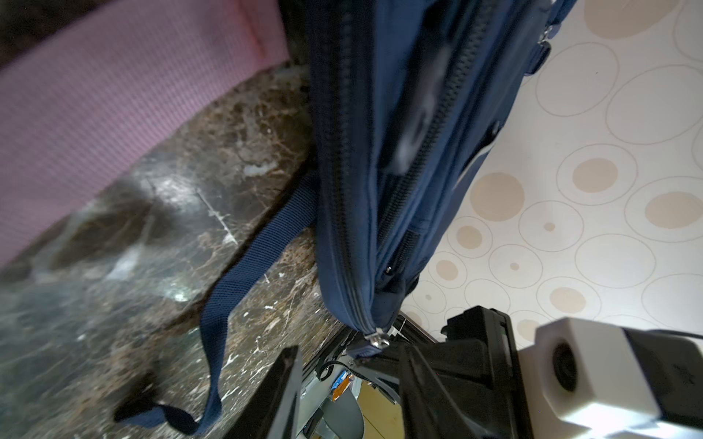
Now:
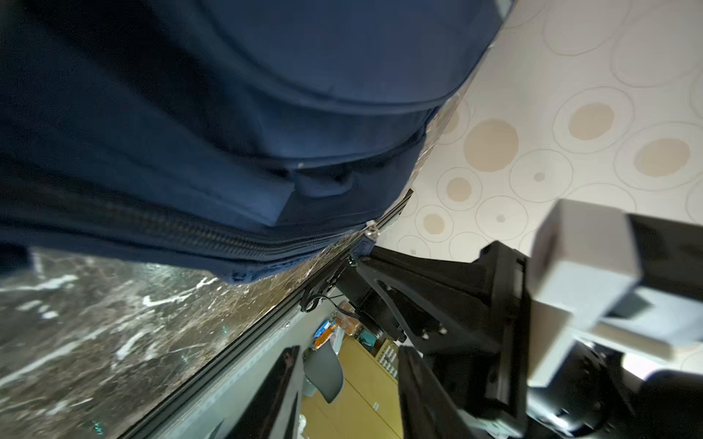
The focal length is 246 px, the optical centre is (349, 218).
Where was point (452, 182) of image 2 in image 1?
[461, 230]
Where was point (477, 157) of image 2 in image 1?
[484, 207]
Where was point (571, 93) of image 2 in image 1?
[571, 149]
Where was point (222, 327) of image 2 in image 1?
hidden
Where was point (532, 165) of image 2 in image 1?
[540, 215]
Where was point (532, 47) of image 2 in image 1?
[527, 108]
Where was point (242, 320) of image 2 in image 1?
hidden
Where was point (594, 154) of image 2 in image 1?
[603, 206]
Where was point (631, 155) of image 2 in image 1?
[641, 207]
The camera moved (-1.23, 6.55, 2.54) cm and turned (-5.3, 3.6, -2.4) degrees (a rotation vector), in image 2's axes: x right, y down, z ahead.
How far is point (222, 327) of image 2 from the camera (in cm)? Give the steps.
Match in image 1: hidden, so can't triangulate
Depth ≈ 23.9 cm
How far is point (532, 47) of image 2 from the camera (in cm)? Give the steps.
Match in image 1: (527, 108)
Lens distortion: small, but non-square pixels can throw off triangulation
Depth ≈ 44.6 cm
